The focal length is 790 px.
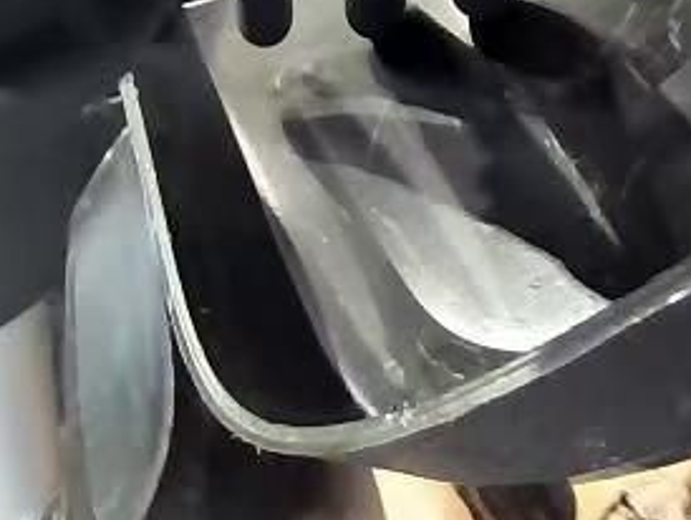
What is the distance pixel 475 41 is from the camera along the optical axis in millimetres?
169

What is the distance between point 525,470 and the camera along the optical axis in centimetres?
7.6

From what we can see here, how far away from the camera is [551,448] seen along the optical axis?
0.237 ft

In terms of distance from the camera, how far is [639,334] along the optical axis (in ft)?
0.21

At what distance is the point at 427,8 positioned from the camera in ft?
0.59

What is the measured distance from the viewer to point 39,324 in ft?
0.26

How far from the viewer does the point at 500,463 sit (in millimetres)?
75
